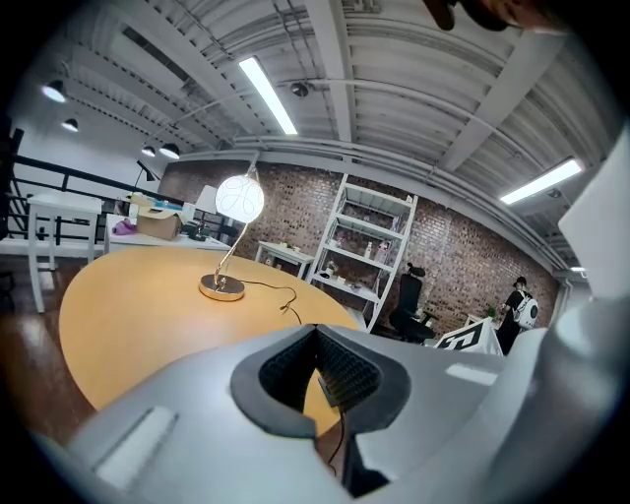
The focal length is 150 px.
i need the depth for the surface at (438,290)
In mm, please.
1970 mm
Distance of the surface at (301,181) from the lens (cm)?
266.4 cm
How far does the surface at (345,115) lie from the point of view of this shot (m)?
1.431 m
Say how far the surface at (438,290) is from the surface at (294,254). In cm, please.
239.1 cm
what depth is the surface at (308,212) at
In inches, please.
102.5 in
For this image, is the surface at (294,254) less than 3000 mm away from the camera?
yes
